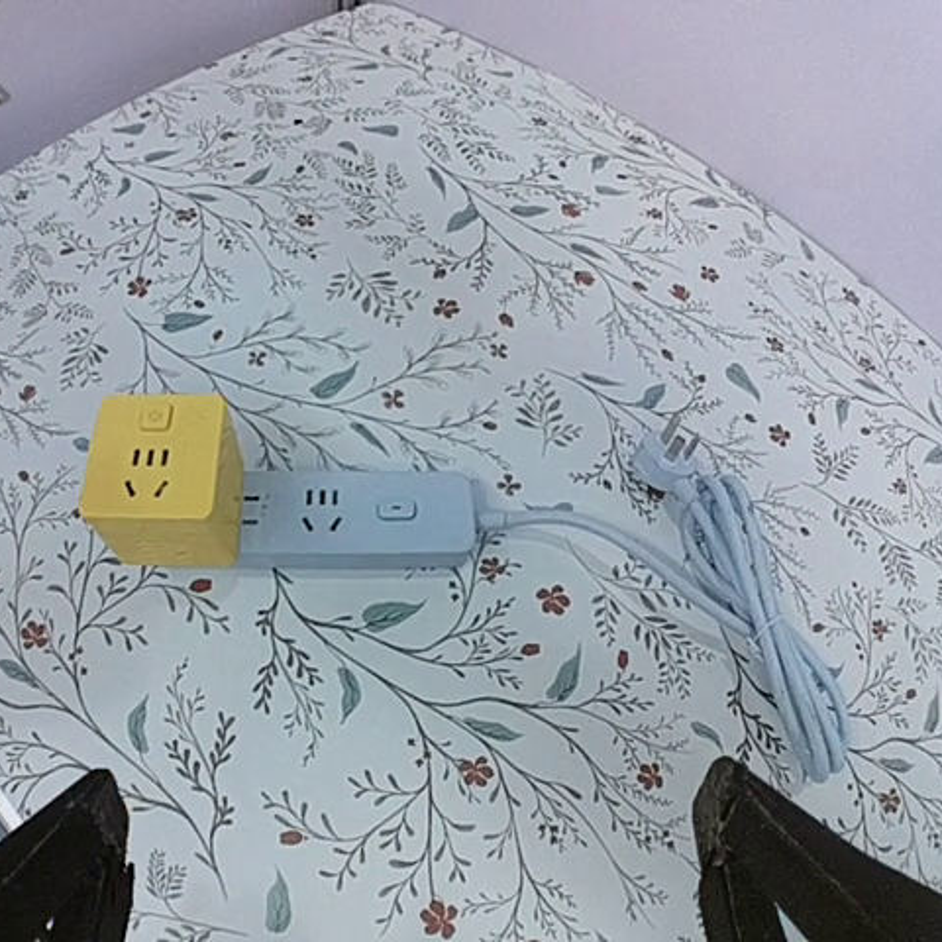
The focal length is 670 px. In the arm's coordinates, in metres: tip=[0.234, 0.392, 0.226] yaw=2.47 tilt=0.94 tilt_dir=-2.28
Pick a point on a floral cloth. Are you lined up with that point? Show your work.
Floral cloth: at (371, 230)
Where the gripper would land if lowered vertically: (388, 811)
Offset right in the image ≈ -0.009 m
Offset up in the image ≈ 0.368 m
Image right, in the arm's axes = (cos(yaw), sin(yaw)) = (cos(2.47), sin(2.47)) = (-0.783, 0.622)
Image up, in the arm's axes = (-sin(yaw), cos(yaw)) = (-0.622, -0.783)
Move = offset right * image right + offset up * image up = -0.009 * (-0.783, 0.622) + 0.368 * (-0.622, -0.783) = (-0.222, -0.294) m
Goal = tip + move = (0.234, 0.392) + (-0.222, -0.294) = (0.012, 0.098) m
Distance to move = sqrt((-0.222)^2 + (-0.294)^2) = 0.368 m
Lined up (within 0.02 m)? 0.368 >= 0.02, so no
